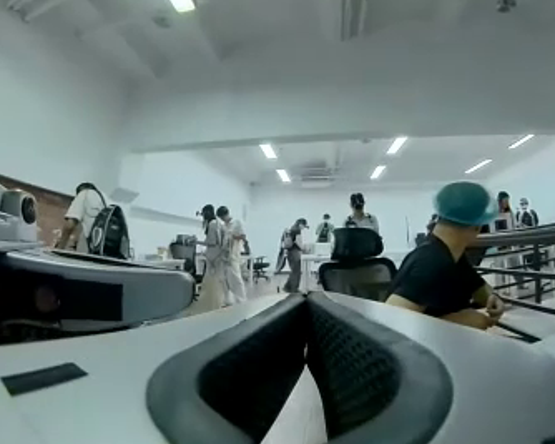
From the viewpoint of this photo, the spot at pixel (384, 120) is 2.335 meters away.
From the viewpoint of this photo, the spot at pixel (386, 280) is 1.251 meters away.
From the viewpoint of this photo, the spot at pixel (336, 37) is 2.362 meters away.
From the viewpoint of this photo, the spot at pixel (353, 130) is 2.393 meters away.
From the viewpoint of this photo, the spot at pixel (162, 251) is 3.734 meters away.
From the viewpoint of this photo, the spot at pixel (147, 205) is 3.520 meters away.
